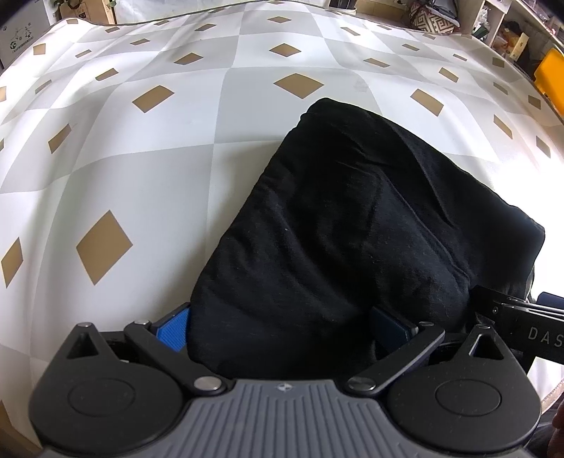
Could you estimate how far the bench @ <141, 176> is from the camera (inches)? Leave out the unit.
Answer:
7.5
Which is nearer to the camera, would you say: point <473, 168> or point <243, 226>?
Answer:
point <243, 226>
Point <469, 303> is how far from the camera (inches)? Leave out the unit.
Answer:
5.5
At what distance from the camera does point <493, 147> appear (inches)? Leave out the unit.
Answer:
9.8
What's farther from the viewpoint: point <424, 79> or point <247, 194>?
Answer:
point <424, 79>
